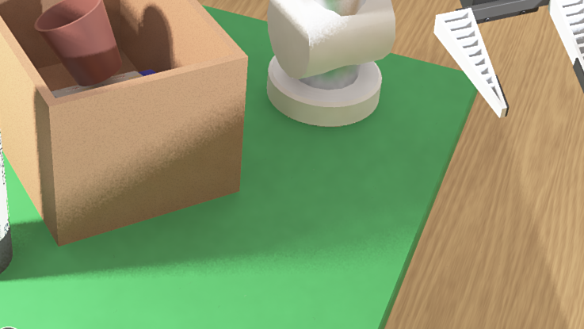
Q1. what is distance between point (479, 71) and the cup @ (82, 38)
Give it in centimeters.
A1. 42.5 cm

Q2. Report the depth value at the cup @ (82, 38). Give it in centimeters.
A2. 118.8 cm

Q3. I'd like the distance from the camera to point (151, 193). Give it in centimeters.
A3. 115.6 cm

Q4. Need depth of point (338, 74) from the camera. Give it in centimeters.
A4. 130.4 cm

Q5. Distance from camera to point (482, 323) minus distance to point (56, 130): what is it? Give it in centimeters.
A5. 103.0 cm

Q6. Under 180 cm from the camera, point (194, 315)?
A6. yes

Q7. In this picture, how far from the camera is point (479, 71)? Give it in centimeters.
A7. 99.4 cm

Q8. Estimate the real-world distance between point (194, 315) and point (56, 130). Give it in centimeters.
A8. 21.2 cm

